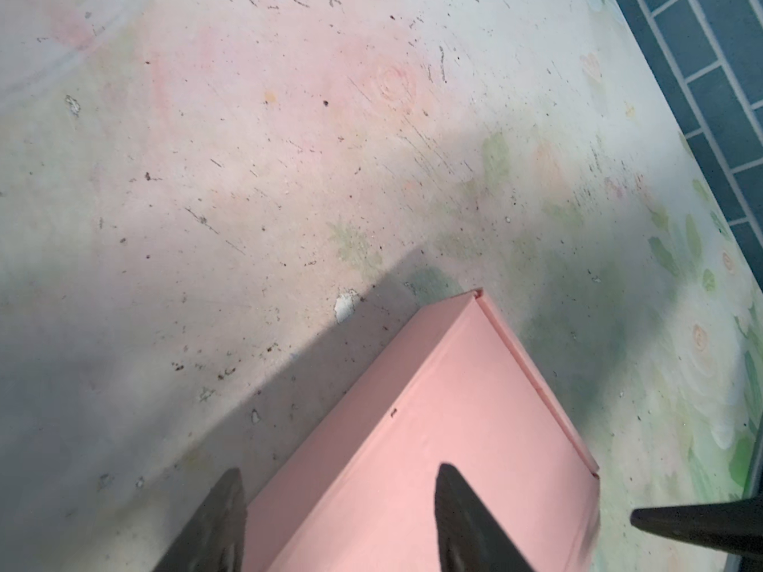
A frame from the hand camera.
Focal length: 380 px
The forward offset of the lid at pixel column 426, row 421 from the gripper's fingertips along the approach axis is 0.041 meters.
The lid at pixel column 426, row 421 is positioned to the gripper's right.
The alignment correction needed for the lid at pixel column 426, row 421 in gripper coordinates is 0.035 meters to the right and 0.026 meters down.
